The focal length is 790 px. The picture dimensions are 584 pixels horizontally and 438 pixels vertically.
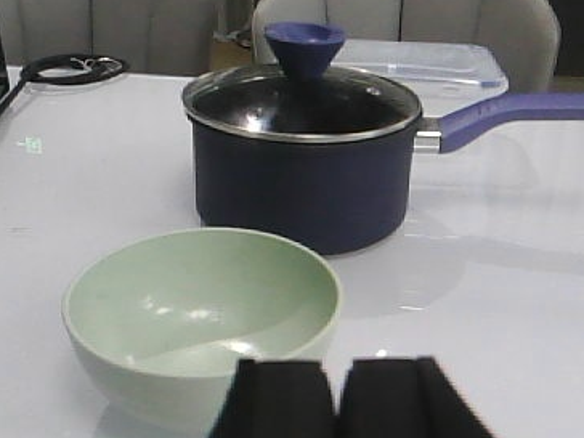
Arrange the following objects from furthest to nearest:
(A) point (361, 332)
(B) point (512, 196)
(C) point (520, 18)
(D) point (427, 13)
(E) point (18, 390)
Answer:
1. (D) point (427, 13)
2. (C) point (520, 18)
3. (B) point (512, 196)
4. (A) point (361, 332)
5. (E) point (18, 390)

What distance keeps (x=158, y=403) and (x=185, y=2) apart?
4.171ft

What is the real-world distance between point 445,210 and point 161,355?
27.7 cm

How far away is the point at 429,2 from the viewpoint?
1.407 meters

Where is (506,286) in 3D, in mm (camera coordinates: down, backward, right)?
(45, -520, 142)

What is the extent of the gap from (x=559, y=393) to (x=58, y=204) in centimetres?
39.0

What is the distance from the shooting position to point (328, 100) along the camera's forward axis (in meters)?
0.549

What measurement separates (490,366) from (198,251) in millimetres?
179

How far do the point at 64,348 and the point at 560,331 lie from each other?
29.1 centimetres

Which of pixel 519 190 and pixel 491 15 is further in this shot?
pixel 491 15

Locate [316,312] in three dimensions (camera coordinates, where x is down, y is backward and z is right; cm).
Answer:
(4.9, -42.0, 1.3)

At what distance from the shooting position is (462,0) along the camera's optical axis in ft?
4.542

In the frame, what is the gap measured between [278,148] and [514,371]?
0.197m

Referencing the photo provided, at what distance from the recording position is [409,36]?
1430mm

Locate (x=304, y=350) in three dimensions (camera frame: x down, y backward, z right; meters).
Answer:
(0.059, -0.356, 0.005)

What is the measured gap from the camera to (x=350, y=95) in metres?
0.558

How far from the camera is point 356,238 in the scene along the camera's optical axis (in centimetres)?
54.6

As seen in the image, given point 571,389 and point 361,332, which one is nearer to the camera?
point 571,389

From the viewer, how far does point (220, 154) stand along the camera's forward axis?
531 millimetres

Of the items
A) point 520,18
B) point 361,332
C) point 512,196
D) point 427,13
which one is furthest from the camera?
point 427,13

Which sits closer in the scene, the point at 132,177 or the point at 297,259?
the point at 297,259

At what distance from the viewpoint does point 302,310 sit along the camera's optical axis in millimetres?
436

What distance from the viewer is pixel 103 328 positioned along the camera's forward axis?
0.425m
